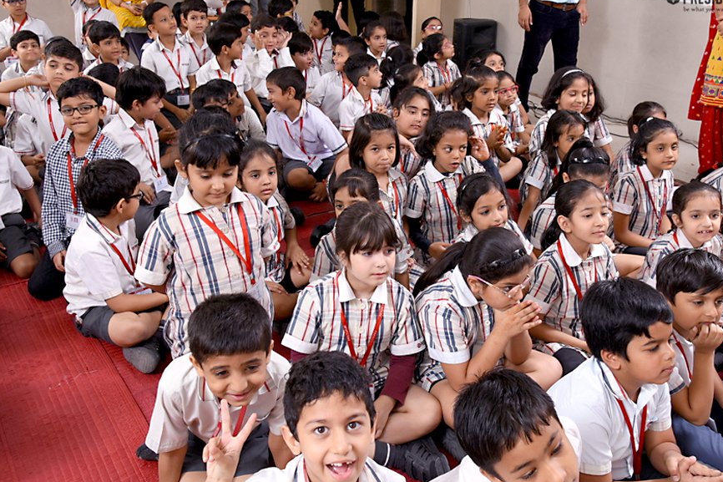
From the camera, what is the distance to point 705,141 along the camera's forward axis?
3.65 m

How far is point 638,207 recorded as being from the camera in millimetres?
2898

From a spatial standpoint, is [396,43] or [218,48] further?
[396,43]

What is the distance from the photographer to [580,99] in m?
3.42

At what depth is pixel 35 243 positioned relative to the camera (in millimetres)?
2960

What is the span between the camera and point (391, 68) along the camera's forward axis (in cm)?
457

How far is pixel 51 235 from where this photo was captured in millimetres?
2689

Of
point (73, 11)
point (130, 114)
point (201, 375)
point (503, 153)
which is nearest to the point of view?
point (201, 375)

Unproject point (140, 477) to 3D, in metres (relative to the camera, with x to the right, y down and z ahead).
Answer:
(-0.59, 0.63, 1.83)

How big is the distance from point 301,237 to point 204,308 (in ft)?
5.80

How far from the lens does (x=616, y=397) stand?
1507 mm

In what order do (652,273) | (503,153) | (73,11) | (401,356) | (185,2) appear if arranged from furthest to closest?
(73,11), (185,2), (503,153), (652,273), (401,356)

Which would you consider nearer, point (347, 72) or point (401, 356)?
point (401, 356)

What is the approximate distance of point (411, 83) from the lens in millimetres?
3858

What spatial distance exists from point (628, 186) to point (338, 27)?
4075 mm

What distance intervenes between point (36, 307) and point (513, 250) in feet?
6.23

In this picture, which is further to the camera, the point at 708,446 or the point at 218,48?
the point at 218,48

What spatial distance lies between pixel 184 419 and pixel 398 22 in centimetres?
456

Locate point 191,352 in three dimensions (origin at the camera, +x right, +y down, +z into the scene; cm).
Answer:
(-37, 24, 148)

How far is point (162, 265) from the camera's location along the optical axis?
199 cm

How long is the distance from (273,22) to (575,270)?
3.08 m

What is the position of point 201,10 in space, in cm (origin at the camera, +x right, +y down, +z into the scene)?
(-110, -159, 474)

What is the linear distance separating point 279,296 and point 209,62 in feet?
6.97
